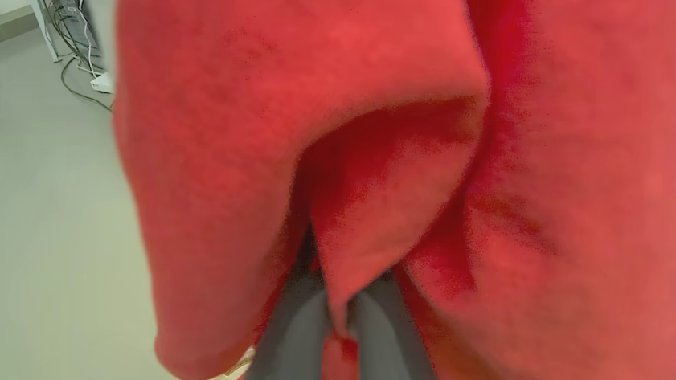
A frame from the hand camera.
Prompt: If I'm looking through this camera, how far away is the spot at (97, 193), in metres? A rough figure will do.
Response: 0.96 m

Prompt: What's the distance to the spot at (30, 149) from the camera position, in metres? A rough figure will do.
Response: 1.16 m

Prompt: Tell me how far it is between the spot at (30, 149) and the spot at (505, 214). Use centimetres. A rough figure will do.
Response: 145 cm

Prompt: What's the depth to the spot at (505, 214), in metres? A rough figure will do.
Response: 0.07 m

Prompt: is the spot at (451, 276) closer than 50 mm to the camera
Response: no

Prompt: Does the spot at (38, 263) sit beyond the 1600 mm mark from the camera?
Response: no

